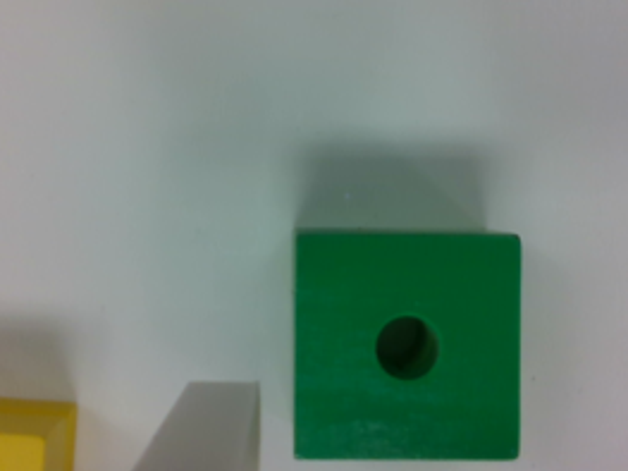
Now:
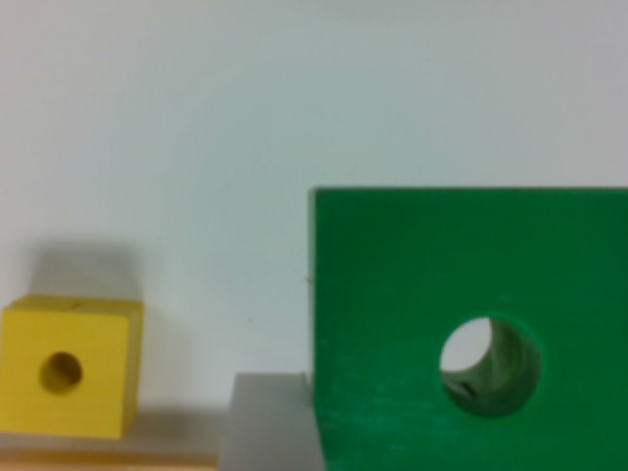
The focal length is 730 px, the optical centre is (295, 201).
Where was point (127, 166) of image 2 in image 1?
[56, 207]
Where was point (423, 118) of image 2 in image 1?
[481, 138]
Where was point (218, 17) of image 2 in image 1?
out of view
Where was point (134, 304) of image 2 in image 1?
[63, 409]
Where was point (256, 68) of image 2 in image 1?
[241, 67]
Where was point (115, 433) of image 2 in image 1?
out of view
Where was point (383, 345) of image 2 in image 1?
moved
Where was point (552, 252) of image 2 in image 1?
moved
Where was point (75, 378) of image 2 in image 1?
out of view
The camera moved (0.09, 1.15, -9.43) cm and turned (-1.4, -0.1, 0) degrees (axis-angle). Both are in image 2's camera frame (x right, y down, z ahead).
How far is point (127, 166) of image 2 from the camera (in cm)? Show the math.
In image 1: (56, 207)
Lens distortion: small
Without the rotation = (56, 207) rotated by (1.4, 0.1, 0) degrees = (57, 189)
Disparity in x = 57 - 127 = -70 px
Pixels from centre = 57 - 295 = -238 px
Depth = (focal length * move right - pixels from centre * move ahead) / disparity = (730 * 0.09 - (-238) * (-9.43)) / (-70) = (65.7 - 2244.34) / (-70) = -2178.64 / (-70) = 31.1 cm
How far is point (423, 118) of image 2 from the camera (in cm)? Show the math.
In image 1: (481, 138)
Lens distortion: small
Without the rotation = (481, 138) rotated by (1.4, 0.1, 0) degrees = (483, 120)
Disparity in x = 483 - 423 = 60 px
Pixels from centre = 483 - 295 = 188 px
Depth = (focal length * move right - pixels from centre * move ahead) / disparity = (730 * 0.09 - 188 * (-9.43)) / 60 = (65.7 - (-1772.84)) / 60 = 1838.54 / 60 = 30.6 cm
